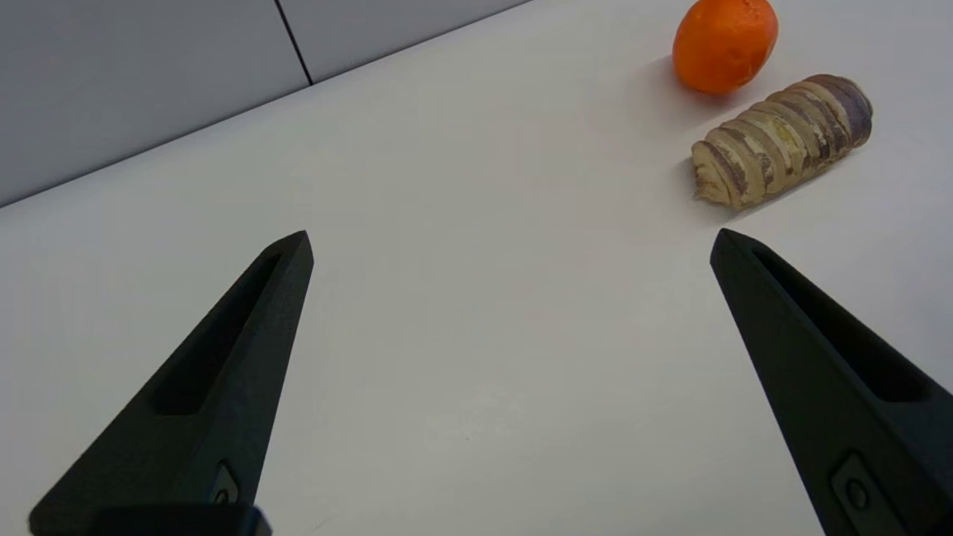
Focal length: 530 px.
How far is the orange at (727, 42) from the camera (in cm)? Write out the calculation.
Actual size: about 7.1 cm
Edges: (683, 20), (765, 62)
Size in the image = sqrt((765 - 683)^2 + (62 - 20)^2) = 92 px
Depth = focal length * actual size / size in the image = 530 * 7.1 / 92 = 40.9 cm
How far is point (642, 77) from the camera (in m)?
0.467
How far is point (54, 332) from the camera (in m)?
0.388
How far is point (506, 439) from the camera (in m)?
0.346
